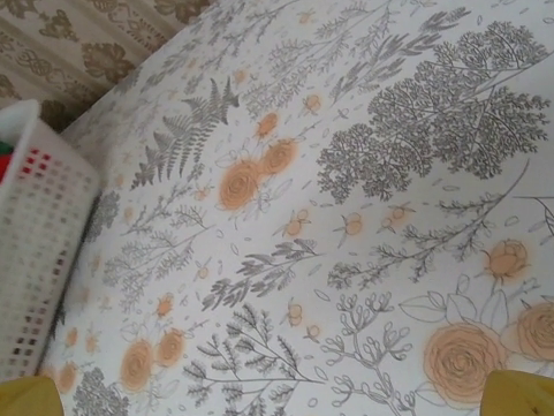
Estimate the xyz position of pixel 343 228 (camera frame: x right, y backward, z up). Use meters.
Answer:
(0.043, -0.295, -0.014)

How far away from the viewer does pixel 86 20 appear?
1.814 feet

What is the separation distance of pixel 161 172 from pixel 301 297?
9.04 inches

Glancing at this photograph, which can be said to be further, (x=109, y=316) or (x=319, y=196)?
(x=109, y=316)

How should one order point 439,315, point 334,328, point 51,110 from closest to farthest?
point 439,315, point 334,328, point 51,110

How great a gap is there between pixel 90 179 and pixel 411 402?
0.42 metres

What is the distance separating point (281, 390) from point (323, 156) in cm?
16.3

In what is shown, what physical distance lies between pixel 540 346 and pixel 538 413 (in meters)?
0.15

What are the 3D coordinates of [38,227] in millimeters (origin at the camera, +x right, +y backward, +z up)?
(-241, -445, -20)

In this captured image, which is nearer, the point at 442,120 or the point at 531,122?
the point at 531,122

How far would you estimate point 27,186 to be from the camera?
0.43 metres

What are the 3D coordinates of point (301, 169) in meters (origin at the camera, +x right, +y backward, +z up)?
(0.018, -0.338, 0.028)

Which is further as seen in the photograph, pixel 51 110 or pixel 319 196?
pixel 51 110

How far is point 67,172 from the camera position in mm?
479

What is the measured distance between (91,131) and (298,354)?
46.2 centimetres

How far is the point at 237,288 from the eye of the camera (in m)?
0.33

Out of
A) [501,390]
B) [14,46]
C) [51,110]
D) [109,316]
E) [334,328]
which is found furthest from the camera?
[51,110]

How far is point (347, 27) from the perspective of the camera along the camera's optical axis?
0.37 meters

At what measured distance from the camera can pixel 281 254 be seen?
1.044 ft

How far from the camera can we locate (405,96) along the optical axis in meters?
0.31

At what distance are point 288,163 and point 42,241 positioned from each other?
0.28m

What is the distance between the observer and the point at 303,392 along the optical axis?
0.27m

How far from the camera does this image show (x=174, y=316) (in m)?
0.36
